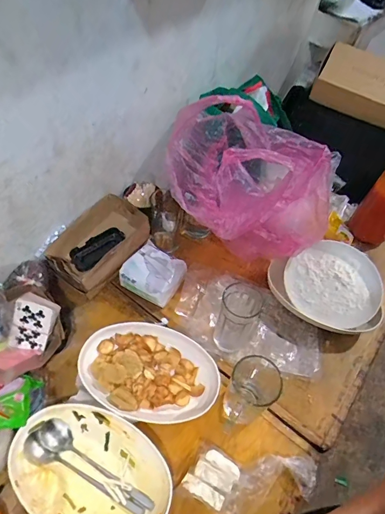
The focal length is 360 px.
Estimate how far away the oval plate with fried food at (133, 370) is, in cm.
62.1
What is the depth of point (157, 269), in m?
0.699
